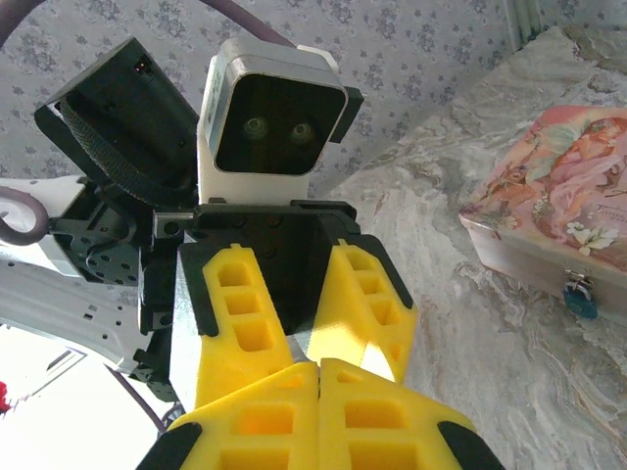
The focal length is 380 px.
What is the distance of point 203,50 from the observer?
0.58 m

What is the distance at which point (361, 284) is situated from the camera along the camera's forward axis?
0.15 m

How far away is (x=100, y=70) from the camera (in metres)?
0.17

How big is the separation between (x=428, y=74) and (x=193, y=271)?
2.380 feet

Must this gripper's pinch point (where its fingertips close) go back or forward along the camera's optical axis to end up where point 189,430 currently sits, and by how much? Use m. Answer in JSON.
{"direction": "back", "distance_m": 0.031}

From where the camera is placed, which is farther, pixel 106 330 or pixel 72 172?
pixel 72 172

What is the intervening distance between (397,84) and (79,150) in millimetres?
626

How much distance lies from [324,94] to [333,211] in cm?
5.7

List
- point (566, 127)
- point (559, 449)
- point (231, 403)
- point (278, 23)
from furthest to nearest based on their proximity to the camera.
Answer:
1. point (278, 23)
2. point (566, 127)
3. point (559, 449)
4. point (231, 403)

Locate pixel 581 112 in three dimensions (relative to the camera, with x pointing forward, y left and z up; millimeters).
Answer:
(392, -276, 128)

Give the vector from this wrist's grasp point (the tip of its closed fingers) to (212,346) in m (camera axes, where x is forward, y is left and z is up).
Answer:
(0.010, 0.029, 0.005)

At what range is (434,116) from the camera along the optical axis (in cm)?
68.2

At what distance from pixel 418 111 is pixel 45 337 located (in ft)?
2.29

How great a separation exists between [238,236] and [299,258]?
0.04 metres

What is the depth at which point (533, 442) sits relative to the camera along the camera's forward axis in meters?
0.31

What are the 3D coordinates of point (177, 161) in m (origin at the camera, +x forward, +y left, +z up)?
(0.204, 0.073, 0.040)

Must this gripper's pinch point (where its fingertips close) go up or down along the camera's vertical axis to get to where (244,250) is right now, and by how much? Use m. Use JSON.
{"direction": "up", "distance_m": 0.030}

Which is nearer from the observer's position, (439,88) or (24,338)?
(439,88)

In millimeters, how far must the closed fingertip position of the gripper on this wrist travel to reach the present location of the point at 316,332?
73

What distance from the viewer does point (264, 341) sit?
0.12 metres

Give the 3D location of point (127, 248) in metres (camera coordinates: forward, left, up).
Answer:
(0.236, 0.116, -0.008)

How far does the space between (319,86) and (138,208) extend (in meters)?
0.16

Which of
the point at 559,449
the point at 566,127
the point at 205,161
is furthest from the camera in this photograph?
the point at 566,127

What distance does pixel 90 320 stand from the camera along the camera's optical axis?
0.39 meters

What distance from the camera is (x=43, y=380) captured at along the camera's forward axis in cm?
78.6

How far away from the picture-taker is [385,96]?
718mm
